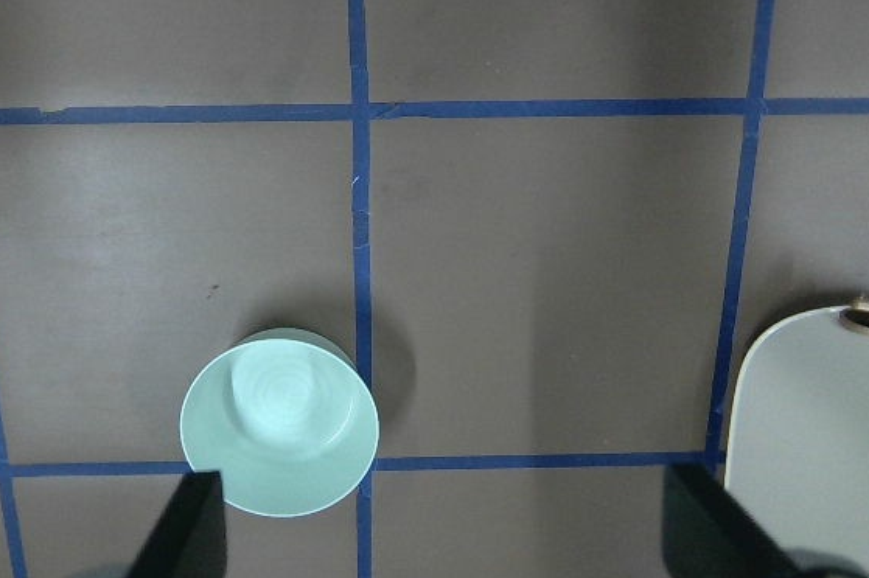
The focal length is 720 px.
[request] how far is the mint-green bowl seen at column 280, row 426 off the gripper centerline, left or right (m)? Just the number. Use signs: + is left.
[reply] 0.083
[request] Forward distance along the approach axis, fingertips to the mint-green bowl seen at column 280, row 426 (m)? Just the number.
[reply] 0.311
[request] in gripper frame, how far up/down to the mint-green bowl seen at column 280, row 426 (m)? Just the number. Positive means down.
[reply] 0.107
